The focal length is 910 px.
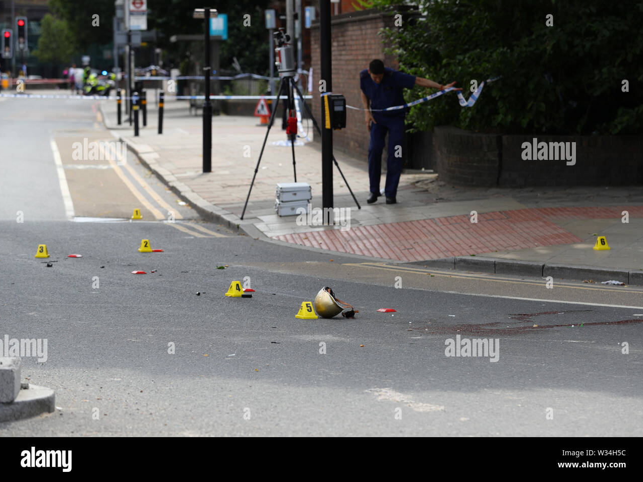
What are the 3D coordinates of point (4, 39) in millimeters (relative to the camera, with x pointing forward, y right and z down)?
(66483, -23202, -14797)

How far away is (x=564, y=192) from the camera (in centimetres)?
1362

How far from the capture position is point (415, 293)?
8.80 metres

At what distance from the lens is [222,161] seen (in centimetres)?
1943

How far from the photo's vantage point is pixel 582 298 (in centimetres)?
852

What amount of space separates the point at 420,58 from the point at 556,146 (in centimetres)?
308

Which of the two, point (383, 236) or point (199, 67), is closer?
point (383, 236)

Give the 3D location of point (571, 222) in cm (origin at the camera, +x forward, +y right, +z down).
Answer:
(1167, 322, -24)

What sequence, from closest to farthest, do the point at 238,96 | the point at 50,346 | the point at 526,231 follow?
the point at 50,346, the point at 526,231, the point at 238,96

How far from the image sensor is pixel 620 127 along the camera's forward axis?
13374 millimetres

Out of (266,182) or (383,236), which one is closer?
(383,236)

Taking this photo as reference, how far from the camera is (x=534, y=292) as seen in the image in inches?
346

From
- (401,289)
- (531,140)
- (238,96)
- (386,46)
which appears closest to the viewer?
(401,289)

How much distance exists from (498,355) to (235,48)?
36.9 metres

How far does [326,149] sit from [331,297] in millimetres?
5136

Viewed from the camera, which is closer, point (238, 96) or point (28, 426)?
point (28, 426)

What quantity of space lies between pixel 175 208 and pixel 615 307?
8274 mm

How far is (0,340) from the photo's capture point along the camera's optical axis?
674cm

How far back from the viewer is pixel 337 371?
19.7 ft

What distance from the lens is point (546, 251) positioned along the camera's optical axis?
1016 centimetres

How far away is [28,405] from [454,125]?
1174cm

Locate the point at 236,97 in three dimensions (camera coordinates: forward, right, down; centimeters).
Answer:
(3137, -293, -496)

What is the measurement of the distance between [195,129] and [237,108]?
7.34 metres
